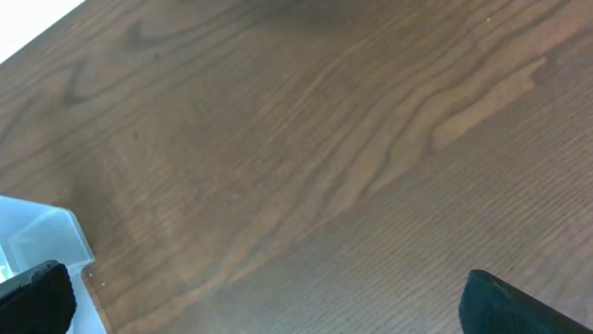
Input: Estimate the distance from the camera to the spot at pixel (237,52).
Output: Roughly 0.403 metres
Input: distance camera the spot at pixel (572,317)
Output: Roughly 0.340 metres
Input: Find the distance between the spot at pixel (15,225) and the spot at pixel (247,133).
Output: Roughly 0.215 metres
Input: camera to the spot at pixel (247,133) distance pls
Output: Roughly 0.391 metres
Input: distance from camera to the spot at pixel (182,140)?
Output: Roughly 0.398 metres
